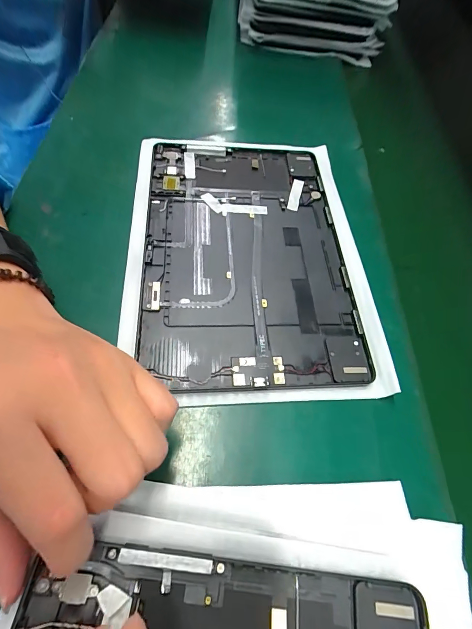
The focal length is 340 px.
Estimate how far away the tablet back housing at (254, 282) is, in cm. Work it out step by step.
Edges: (253, 148), (253, 390)
True size ≈ 20.7 cm
Size in the image = 390 - 148 = 242 px
Distance = focal length × true size / size in the image = 340 × 20.7 / 242 = 29.1 cm
